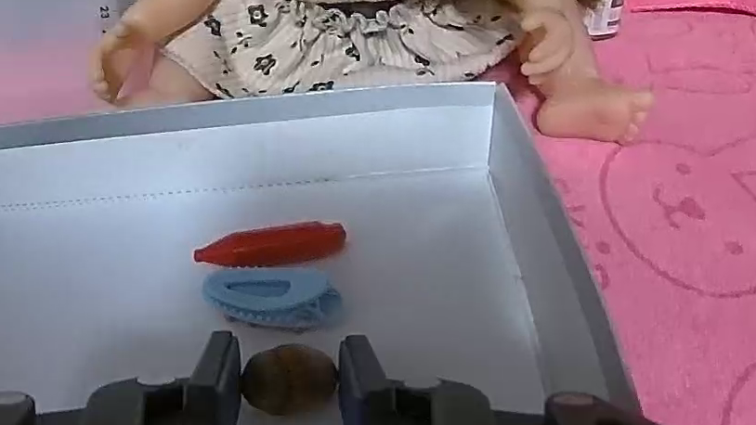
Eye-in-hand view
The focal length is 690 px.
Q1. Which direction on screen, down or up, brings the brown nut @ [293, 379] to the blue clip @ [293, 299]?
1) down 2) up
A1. 2

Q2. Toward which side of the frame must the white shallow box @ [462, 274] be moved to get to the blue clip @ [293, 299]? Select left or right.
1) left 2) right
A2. 1

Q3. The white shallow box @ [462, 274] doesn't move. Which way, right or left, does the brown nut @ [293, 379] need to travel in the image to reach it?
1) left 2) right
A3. 2

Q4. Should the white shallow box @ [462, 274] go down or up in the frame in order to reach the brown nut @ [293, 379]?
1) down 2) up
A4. 1

